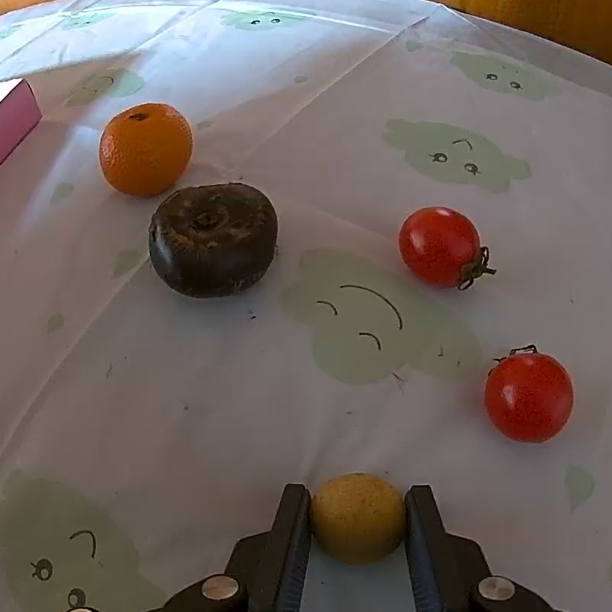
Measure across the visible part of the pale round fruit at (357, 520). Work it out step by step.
Real span: about 2.3 cm
Opposite edges: (357, 473), (357, 564)
Span in the image = 564 - 473 = 91 px
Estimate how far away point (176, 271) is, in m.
0.132
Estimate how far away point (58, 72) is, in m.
0.232
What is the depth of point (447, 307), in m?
0.153
